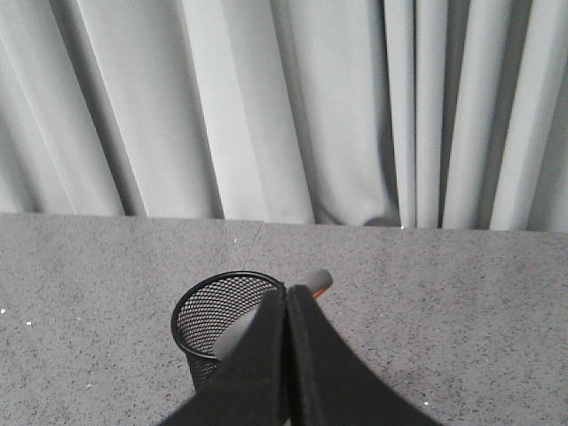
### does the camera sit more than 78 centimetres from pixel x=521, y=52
nope

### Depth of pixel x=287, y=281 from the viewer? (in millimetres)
It's 486 millimetres away.

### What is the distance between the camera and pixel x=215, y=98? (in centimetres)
That's 52.7 centimetres.

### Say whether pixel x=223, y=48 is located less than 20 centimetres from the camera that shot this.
nope

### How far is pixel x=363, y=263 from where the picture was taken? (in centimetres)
Somewhere near 50.2 centimetres.

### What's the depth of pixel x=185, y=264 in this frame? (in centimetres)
52.6 centimetres from the camera.

